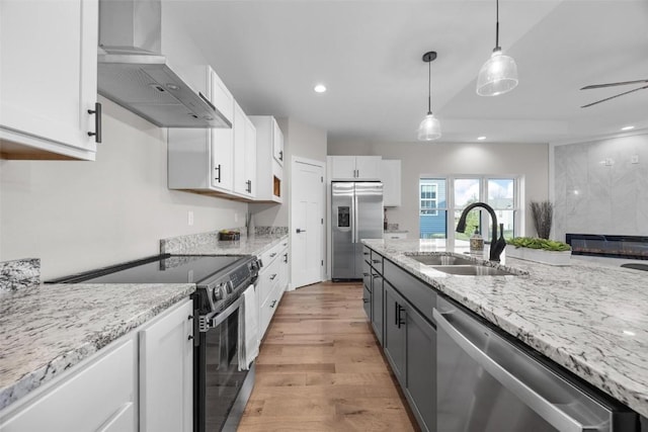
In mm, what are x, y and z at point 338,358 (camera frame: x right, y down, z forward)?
(117, 1142, 2213)

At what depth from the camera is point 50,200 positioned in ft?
3.64

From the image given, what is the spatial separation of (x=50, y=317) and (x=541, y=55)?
4088 mm

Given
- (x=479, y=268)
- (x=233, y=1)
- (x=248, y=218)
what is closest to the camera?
(x=479, y=268)

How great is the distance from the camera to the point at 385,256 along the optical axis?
6.58 ft

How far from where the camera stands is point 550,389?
587mm

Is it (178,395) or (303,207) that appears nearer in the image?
(178,395)

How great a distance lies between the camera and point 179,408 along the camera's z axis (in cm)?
95

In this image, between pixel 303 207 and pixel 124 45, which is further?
pixel 303 207

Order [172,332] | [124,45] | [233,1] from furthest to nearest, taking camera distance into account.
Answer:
[233,1] > [124,45] > [172,332]

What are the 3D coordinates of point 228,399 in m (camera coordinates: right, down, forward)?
(-0.46, 0.88, 1.33)

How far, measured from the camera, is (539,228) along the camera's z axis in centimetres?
582

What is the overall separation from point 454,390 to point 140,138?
6.78ft

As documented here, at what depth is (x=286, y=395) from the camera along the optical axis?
1779 millimetres

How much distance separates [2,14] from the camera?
0.65 meters

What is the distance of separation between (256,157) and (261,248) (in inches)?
64.6

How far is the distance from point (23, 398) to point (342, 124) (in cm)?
471

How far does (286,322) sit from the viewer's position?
117 inches

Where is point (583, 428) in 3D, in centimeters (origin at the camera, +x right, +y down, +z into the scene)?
(45, 37, 48)

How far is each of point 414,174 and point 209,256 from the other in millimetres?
4988

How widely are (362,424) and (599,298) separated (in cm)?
130

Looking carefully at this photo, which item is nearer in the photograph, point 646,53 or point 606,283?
point 606,283

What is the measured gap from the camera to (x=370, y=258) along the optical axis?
107 inches
